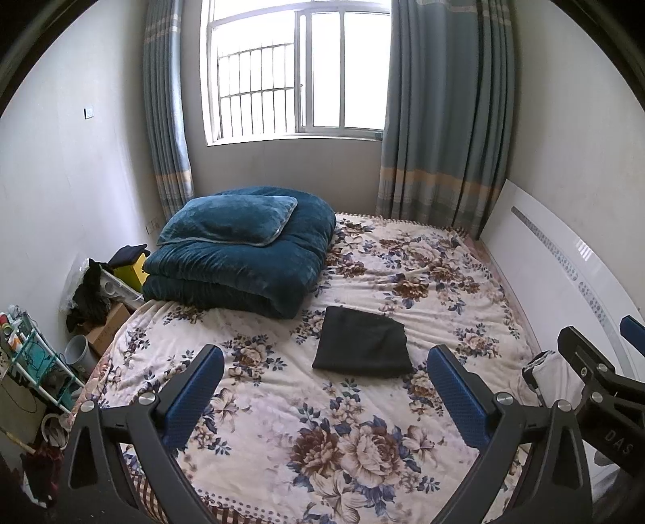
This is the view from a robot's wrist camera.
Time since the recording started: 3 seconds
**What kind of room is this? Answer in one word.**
Bedroom

**Going by depth from the camera, is the surface at (178, 275) the nearer one relative to the floral bedspread at pixel (306, 423)? True or false?**
false

**Looking at this photo, is the pillow at pixel (229, 222) or the folded teal quilt at pixel (241, 270) farther from where the picture was taken?**
the pillow

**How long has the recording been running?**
3 seconds

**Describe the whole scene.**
A bed with a flowered cover stands below a window with blue-grey curtains. A folded teal quilt with a matching pillow on top sits near the window, and a dark folded cloth lies in the middle of the bed. Assorted items are crowded along the left wall, and dark gripper arms reach in from the bottom of the view.

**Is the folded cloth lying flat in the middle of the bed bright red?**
No, it's black.

**What's the additional depth of the surface at (482, 134) compared with the black garment at pixel (363, 343), in cm? Roughly is fine. Write numbers in words.**
thirty-six centimetres

